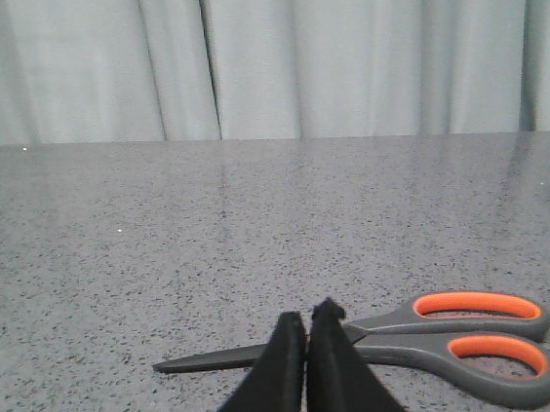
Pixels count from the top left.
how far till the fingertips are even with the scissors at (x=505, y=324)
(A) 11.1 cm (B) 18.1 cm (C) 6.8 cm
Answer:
(A)
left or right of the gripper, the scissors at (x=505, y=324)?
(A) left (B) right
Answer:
(B)
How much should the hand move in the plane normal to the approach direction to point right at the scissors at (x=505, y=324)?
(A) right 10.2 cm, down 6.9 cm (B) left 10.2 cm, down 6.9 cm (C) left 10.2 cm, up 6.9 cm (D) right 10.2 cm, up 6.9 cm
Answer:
(A)
